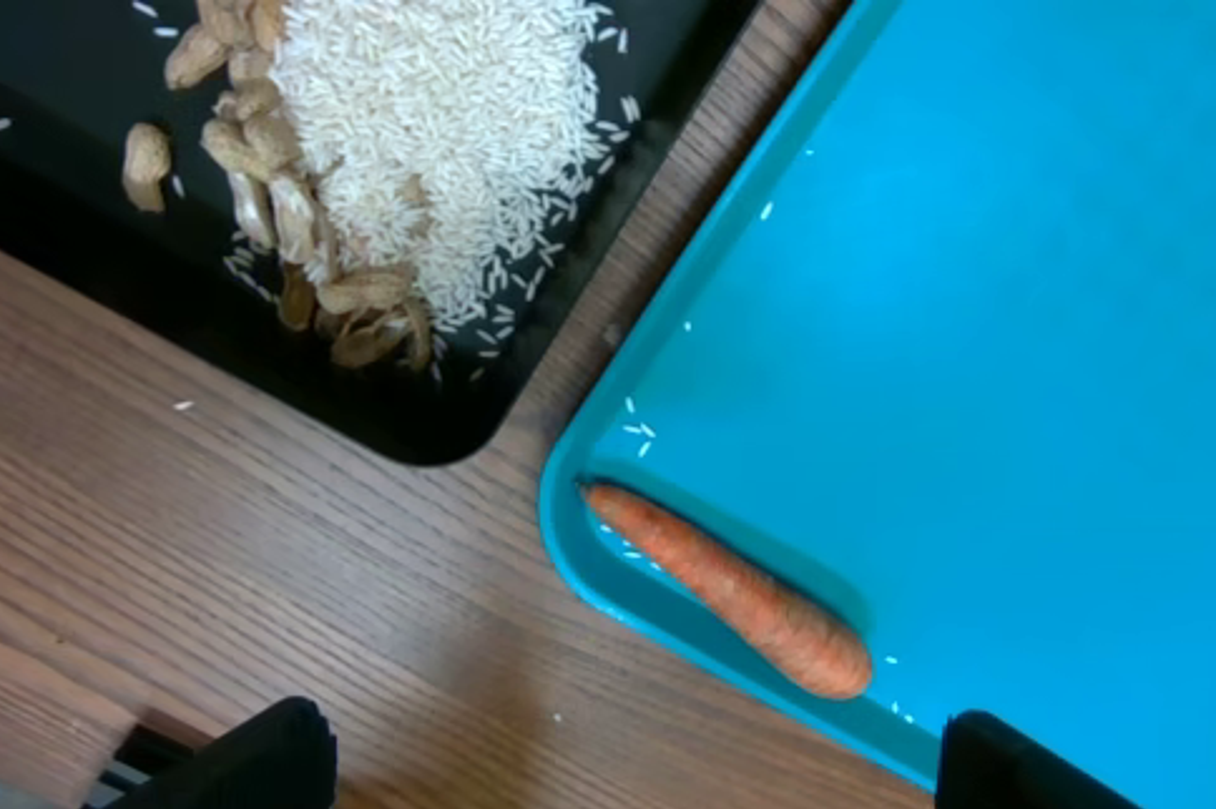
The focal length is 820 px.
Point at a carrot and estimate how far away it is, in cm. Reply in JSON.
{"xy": [732, 591], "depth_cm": 28.3}
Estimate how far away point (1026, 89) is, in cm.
24.4
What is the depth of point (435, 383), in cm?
27.1
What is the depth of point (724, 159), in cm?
25.1
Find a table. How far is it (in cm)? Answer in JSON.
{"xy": [134, 581], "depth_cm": 30.1}
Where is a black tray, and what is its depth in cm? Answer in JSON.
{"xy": [8, 104], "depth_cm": 23.7}
